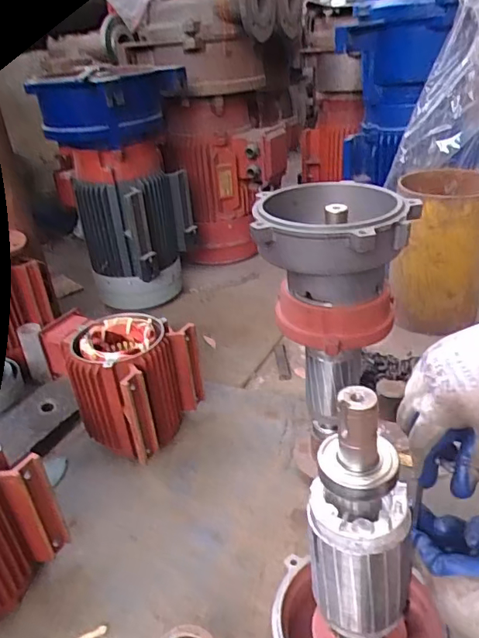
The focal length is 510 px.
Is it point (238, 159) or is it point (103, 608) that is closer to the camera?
point (103, 608)

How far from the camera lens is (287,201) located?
2.427 feet

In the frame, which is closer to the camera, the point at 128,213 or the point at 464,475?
the point at 464,475

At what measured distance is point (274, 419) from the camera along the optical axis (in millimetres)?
993

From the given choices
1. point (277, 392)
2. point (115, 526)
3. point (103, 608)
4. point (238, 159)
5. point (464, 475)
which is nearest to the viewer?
point (464, 475)

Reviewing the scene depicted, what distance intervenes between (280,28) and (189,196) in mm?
511

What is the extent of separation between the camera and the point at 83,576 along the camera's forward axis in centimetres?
74.1

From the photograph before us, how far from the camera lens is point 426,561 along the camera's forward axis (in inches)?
17.35

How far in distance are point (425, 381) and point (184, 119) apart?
4.089 feet

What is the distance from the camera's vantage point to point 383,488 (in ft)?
1.215

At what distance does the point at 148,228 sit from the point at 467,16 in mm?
883

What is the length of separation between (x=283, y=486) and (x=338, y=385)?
0.730 feet

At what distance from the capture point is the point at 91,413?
904 mm

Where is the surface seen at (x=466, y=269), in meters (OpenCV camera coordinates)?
(0.511, -0.113, 1.154)

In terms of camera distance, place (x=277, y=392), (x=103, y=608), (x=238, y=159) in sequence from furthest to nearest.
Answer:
(x=238, y=159) → (x=277, y=392) → (x=103, y=608)

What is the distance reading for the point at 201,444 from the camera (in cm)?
94.1

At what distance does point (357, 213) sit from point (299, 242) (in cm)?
15.7

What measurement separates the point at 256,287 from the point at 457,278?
1.849ft

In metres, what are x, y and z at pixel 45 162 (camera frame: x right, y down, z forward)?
(-0.889, -0.715, 2.347)

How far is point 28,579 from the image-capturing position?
0.728 m

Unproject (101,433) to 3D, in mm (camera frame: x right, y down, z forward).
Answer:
(-248, 206, 919)

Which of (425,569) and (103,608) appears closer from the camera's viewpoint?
(425,569)

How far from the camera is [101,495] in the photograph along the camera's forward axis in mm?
868
